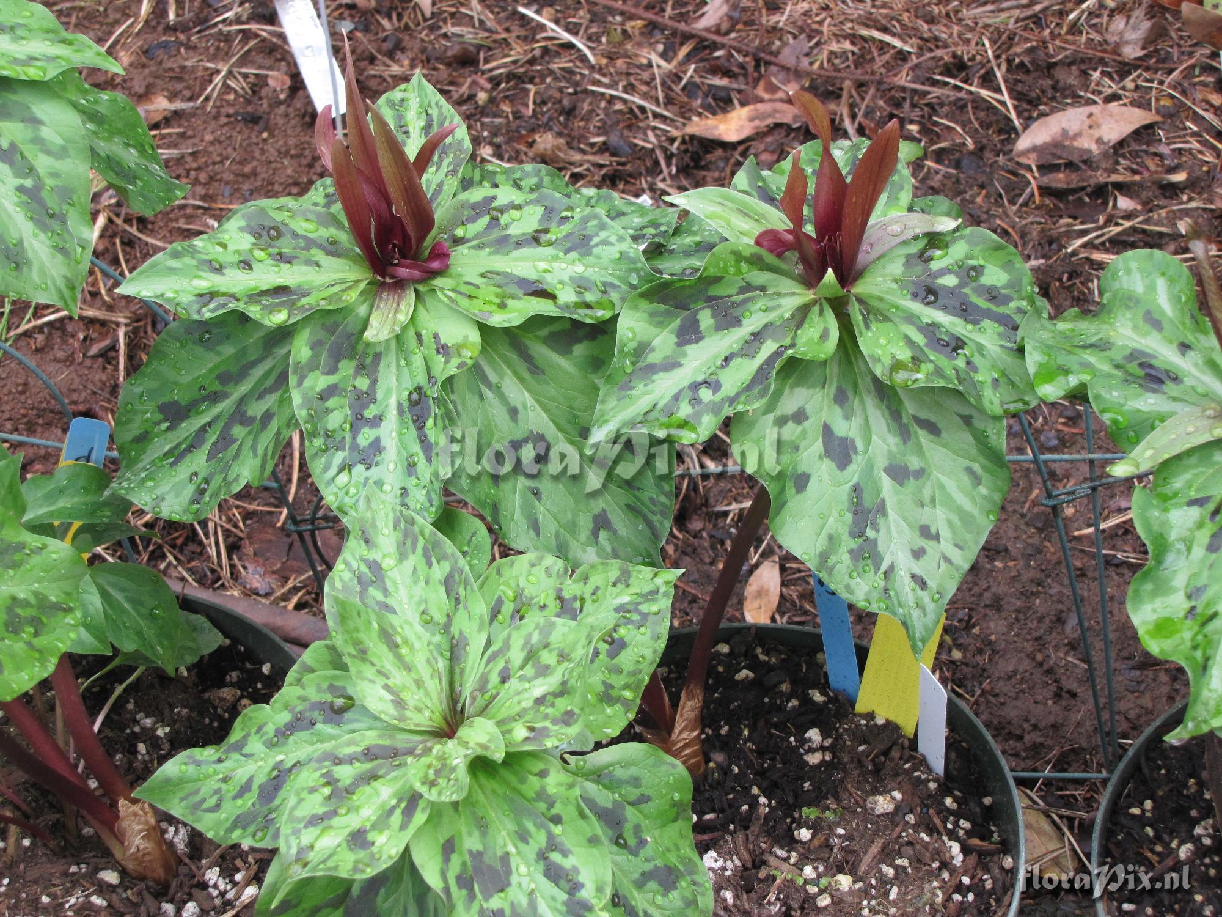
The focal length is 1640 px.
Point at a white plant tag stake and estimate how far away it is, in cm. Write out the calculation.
Position in the image: (931, 722)
Opposite edges: (925, 666), (935, 773)
Size in pixels = √((935 − 925)² + (773 − 666)²) = 107 px
Physical size ≈ 4.8 cm
Depth = focal length × physical size ÷ size in pixels = 1640 × 4.8 ÷ 107 = 73.6 cm
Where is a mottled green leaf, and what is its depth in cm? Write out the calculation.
Position in the image: (875, 482)
Opposite edges: (777, 374), (963, 572)
Size in pixels = √((963 − 777)² + (572 − 374)²) = 272 px
Physical size ≈ 10.5 cm
Depth = focal length × physical size ÷ size in pixels = 1640 × 10.5 ÷ 272 = 63.3 cm
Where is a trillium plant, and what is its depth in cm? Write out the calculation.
Position in the image: (831, 375)
Opposite edges: (699, 766), (811, 96)
Size in pixels = √((811 − 699)² + (766 − 96)²) = 679 px
Physical size ≈ 26.3 cm
Depth = focal length × physical size ÷ size in pixels = 1640 × 26.3 ÷ 679 = 63.5 cm
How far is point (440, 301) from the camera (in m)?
0.65
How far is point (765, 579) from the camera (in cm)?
91.4
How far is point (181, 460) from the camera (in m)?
0.68
